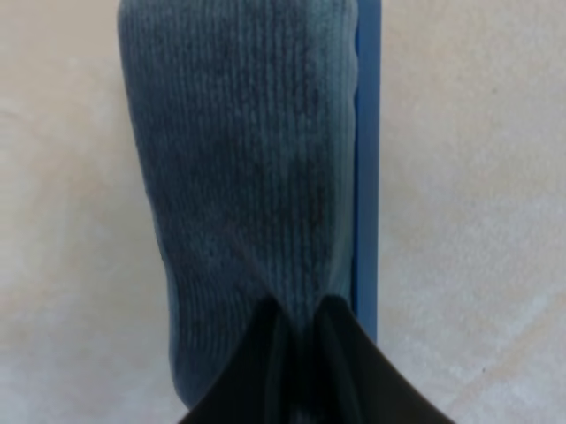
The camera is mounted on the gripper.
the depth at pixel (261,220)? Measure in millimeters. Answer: roughly 113 mm
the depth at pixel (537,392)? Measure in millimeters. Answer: roughly 213 mm
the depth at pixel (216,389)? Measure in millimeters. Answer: roughly 86 mm
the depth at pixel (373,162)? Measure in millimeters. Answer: roughly 198 mm
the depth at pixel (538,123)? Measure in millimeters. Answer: roughly 180 mm
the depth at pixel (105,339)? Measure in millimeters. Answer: roughly 258 mm
